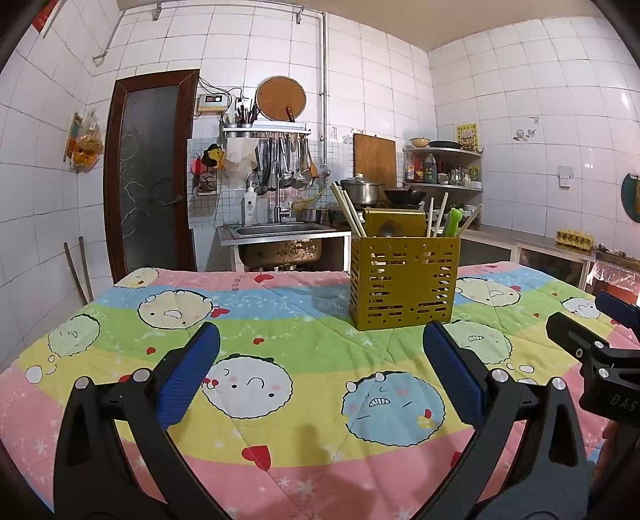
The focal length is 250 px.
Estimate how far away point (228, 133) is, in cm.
131.8
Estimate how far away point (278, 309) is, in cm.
37.4
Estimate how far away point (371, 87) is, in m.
1.742
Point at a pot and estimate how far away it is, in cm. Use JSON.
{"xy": [363, 192], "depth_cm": 144.8}
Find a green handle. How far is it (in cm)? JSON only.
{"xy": [454, 217], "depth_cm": 30.9}
